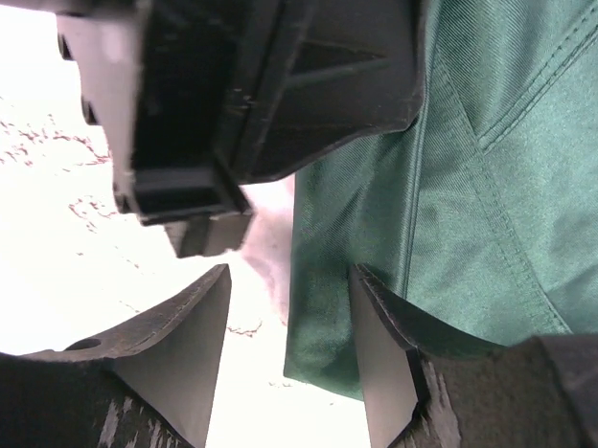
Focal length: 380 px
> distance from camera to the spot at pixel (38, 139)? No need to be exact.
16 cm
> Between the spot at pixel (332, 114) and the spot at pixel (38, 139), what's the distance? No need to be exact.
14 cm
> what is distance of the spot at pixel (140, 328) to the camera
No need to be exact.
9 cm
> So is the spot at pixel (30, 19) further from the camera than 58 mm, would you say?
yes
